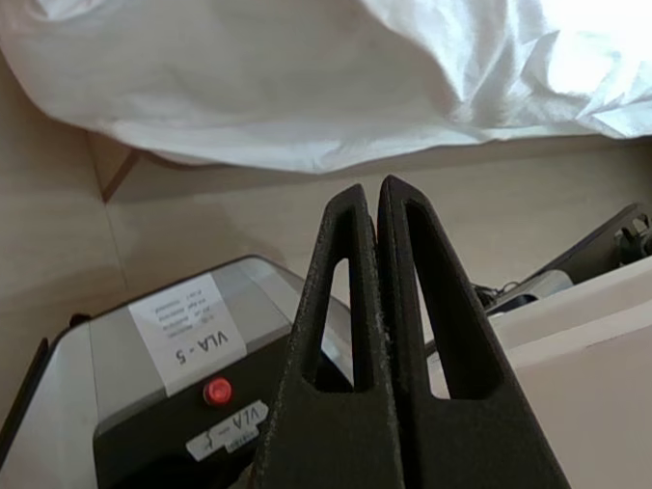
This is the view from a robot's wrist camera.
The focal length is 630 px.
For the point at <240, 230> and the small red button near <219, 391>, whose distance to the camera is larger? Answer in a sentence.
Measured from the camera, the farther of the point at <240, 230> and the small red button near <219, 391> is the point at <240, 230>.
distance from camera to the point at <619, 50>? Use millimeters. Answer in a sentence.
From the lens, the point at <619, 50> is about 739 millimeters away.
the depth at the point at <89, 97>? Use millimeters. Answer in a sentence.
In this image, the depth of the point at <89, 97> is roughly 529 millimeters.
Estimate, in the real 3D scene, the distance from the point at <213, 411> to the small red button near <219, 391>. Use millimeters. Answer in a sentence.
The direct distance between the point at <213, 411> and the small red button near <219, 391> works out to 21 millimeters.
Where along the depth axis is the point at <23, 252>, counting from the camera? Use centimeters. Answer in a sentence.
Along the camera's viewing axis, the point at <23, 252> is 81.4 centimeters out.
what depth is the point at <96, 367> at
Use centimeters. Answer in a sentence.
The distance between the lens and the point at <96, 367> is 58.8 centimeters.
